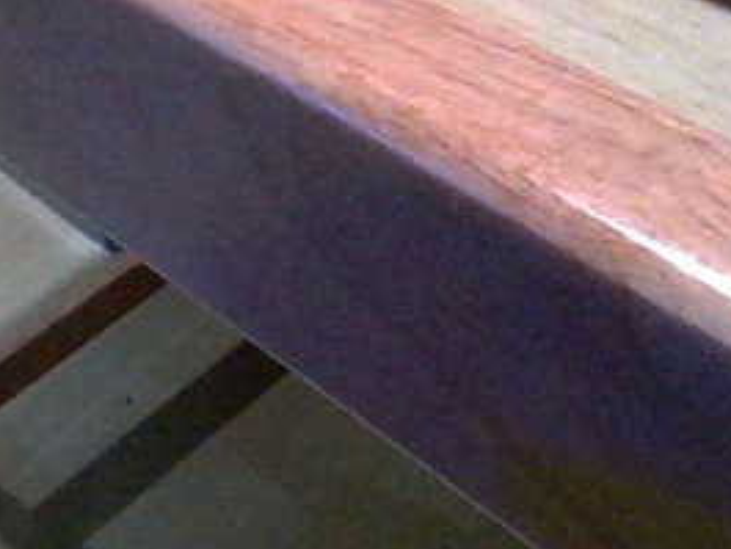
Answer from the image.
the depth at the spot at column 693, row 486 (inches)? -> It's roughly 4.2 in from the lens.
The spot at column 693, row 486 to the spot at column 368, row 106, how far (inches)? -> My estimate is 1.8 in.
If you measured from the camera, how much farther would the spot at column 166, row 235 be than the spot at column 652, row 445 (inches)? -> It's 1.4 in farther away.
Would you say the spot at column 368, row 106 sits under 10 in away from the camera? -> yes
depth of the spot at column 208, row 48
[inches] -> That's 4.6 in.
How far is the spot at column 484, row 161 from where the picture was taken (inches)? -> The depth is 4.1 in.
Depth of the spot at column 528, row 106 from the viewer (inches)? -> Looks like 4.3 in.
